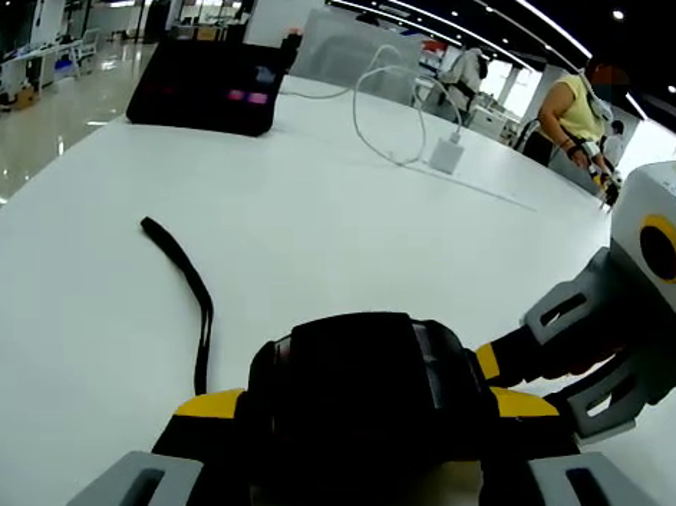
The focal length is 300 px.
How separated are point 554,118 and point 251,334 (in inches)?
61.98

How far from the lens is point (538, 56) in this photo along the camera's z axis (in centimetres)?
425.4

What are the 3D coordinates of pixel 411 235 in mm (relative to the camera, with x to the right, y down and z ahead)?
(73, -17, 298)

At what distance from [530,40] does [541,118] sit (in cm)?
511.7

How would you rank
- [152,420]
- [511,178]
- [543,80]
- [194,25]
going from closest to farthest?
1. [152,420]
2. [511,178]
3. [194,25]
4. [543,80]

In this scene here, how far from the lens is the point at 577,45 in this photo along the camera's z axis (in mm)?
2917

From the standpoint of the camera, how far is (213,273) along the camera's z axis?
0.20 metres

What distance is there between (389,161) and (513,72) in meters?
6.65

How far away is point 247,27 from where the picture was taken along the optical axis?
3973 millimetres

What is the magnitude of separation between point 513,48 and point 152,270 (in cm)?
708.3

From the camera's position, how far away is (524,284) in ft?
0.94

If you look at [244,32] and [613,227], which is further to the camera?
[244,32]

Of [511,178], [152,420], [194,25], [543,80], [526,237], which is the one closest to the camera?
[152,420]

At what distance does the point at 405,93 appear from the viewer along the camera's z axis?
105.8 centimetres

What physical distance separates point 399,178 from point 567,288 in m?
0.31

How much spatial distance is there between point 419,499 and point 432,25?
22.343 ft

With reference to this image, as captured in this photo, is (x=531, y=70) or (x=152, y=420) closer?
(x=152, y=420)

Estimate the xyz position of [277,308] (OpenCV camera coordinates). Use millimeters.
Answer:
(-39, 36, 190)

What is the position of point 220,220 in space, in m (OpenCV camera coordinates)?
(-0.100, -0.027, 0.242)

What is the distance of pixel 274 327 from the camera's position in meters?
0.18

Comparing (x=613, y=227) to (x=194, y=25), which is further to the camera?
(x=194, y=25)

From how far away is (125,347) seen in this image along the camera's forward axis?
136 mm

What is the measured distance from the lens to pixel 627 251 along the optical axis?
86 millimetres
